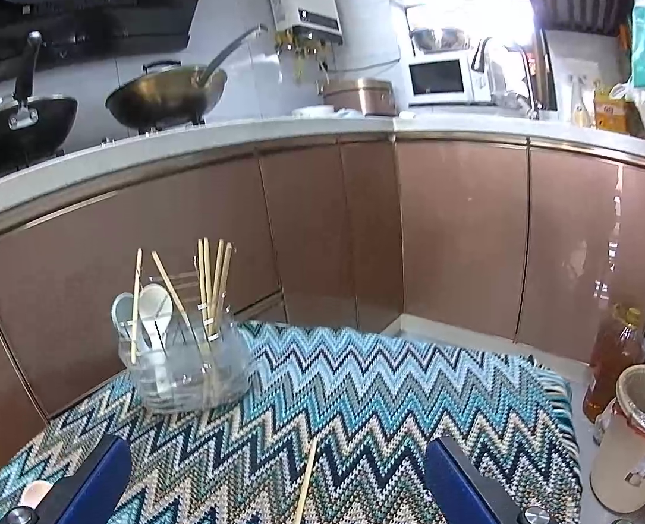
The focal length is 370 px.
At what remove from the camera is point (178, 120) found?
2.817 feet

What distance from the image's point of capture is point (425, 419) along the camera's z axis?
351 mm

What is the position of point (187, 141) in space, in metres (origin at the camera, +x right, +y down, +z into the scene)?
(-0.231, -0.225, 0.602)

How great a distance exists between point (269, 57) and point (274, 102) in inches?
8.89

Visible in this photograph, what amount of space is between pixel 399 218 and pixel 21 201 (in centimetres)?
112.5

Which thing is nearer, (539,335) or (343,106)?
(539,335)

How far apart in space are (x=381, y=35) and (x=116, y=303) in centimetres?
179.0

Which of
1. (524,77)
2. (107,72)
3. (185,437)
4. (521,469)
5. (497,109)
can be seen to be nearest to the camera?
(521,469)

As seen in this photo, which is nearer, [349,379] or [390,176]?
[349,379]

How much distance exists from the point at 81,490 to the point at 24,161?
2.657 feet

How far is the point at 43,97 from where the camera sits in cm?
51.1

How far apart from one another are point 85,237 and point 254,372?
0.338 metres

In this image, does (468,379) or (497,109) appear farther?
(497,109)

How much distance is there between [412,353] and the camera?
1.554 ft

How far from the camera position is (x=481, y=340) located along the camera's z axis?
120.2 cm

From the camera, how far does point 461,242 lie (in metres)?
1.156

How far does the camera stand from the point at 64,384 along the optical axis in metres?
0.457

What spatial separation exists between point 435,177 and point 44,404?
1.193 meters

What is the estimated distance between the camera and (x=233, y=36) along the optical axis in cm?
131.2

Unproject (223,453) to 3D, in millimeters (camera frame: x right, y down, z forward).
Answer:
(-100, 194, 325)

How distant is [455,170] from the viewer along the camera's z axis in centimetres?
109.3

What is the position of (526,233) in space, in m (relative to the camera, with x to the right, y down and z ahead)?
(0.629, -0.115, 1.003)

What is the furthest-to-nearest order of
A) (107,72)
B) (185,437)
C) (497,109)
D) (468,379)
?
(497,109) > (107,72) > (468,379) > (185,437)
